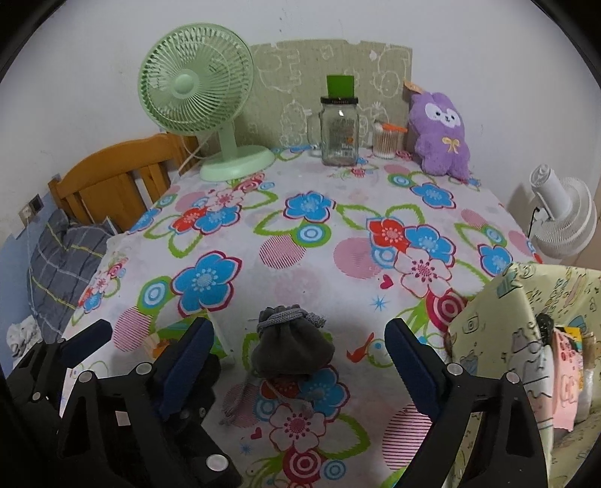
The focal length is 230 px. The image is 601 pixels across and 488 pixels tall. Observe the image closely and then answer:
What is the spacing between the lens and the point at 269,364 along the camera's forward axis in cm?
14.2

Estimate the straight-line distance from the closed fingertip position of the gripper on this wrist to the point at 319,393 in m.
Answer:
0.072

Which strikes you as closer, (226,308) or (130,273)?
(226,308)

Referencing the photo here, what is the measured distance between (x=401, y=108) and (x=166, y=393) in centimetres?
63.0

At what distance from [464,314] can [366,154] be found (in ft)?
1.448

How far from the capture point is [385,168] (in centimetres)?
41.9

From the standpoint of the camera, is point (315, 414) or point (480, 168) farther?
point (480, 168)

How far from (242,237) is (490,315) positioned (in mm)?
276

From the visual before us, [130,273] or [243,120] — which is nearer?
[130,273]

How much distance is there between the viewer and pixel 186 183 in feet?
1.464

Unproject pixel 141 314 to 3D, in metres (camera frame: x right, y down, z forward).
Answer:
(-0.178, 0.065, 0.212)

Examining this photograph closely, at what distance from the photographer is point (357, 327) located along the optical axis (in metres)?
0.191

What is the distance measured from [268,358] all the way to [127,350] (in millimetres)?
166

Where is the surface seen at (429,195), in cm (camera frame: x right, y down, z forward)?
(22.4, -10.7, 34.1)

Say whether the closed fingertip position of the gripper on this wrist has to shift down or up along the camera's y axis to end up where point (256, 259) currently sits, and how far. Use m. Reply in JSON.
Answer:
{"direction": "up", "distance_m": 0.034}

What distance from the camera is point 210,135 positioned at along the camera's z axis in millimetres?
524

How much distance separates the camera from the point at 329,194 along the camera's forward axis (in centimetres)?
35.4

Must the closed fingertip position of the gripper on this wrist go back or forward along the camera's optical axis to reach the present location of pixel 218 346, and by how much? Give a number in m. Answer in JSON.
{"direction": "forward", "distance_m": 0.034}

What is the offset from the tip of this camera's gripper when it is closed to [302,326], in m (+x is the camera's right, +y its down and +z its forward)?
(0.002, 0.013, 0.032)

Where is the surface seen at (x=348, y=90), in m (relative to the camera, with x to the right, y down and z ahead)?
(0.091, -0.303, 0.332)

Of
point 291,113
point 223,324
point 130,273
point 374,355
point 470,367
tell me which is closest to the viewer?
point 470,367

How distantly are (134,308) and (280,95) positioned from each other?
528 mm

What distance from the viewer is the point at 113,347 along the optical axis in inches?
7.11

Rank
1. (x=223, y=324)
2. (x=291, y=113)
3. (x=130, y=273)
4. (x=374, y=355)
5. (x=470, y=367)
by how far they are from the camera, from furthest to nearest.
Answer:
(x=291, y=113)
(x=130, y=273)
(x=223, y=324)
(x=374, y=355)
(x=470, y=367)

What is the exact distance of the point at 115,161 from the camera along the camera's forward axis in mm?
545

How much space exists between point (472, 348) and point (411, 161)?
45.7 centimetres

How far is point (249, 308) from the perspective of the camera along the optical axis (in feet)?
0.702
